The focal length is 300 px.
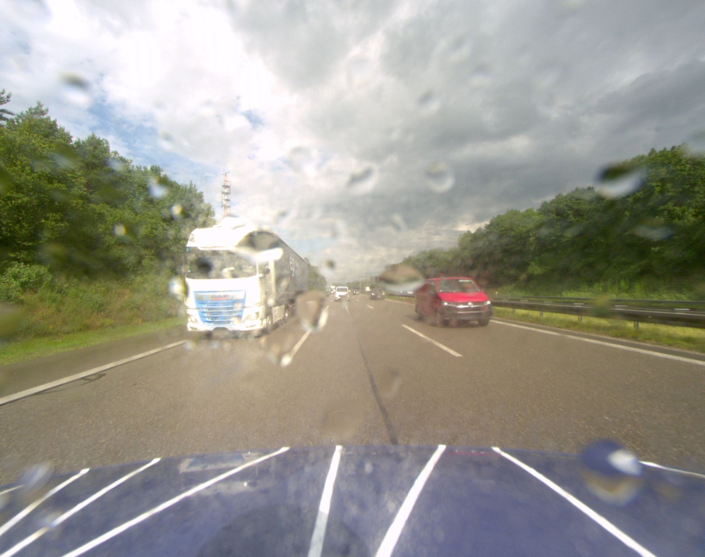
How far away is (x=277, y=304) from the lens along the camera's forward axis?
12432 millimetres

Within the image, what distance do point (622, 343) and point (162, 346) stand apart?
523 inches

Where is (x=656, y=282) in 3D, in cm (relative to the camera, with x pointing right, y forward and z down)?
(3301, 3479, 52)

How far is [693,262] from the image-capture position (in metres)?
33.7

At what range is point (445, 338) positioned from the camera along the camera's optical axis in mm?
9397

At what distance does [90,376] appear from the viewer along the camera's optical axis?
6055 millimetres

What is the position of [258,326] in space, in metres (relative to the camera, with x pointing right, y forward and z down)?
(-3.10, 9.73, 1.60)

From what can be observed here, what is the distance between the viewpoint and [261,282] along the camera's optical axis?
392 inches

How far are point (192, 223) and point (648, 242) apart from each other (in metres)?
52.8

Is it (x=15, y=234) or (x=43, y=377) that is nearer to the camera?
(x=43, y=377)

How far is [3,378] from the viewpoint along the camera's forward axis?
19.8ft

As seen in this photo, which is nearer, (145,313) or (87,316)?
(87,316)

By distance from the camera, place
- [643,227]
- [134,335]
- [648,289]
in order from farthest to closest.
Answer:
[643,227], [648,289], [134,335]

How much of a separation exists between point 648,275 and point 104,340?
50612mm

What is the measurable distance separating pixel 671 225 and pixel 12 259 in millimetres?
57892

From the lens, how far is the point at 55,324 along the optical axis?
11878 mm

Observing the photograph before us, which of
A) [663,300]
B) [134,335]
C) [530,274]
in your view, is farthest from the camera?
[530,274]

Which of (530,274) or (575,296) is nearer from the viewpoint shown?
(575,296)

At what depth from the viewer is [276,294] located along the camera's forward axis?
1229cm

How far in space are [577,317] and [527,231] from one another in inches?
2225

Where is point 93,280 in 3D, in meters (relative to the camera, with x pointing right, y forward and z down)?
(-15.70, 17.73, 0.16)

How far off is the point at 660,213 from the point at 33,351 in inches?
2073

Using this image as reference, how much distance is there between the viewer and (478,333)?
10.3 meters
